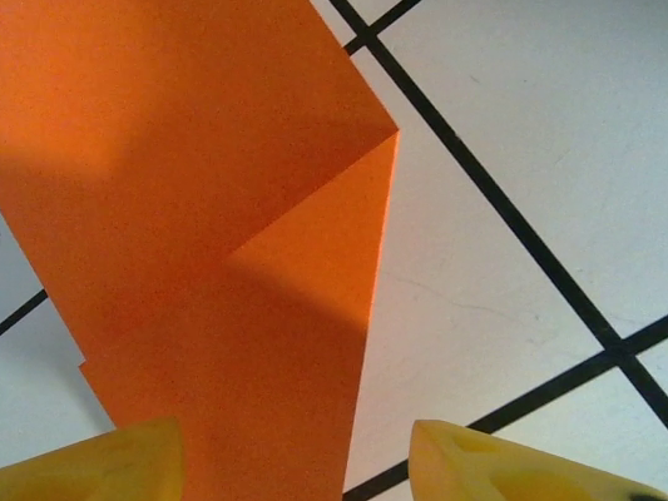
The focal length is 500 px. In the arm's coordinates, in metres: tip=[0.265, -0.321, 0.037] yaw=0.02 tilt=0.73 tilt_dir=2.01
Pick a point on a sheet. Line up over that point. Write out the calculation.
Sheet: at (164, 173)
Where the gripper would land: (337, 423)
Offset right in the picture ≈ -0.025 m
Offset up in the picture ≈ 0.054 m
Picture right, in the arm's axes = (cos(yaw), sin(yaw)) = (cos(0.02), sin(0.02)) = (1.000, 0.020)
Picture up, in the arm's axes = (-sin(yaw), cos(yaw)) = (-0.020, 1.000)
Move = offset right × picture right + offset up × picture up = -0.025 × (1.000, 0.020) + 0.054 × (-0.020, 1.000) = (-0.026, 0.053) m
New position = tip + move = (0.265, -0.321) + (-0.026, 0.053) = (0.239, -0.268) m
Length of the move = √((-0.026)² + 0.053²) = 0.059 m
Already lined up (within 0.02 m)? 0.059 ≥ 0.02, so no
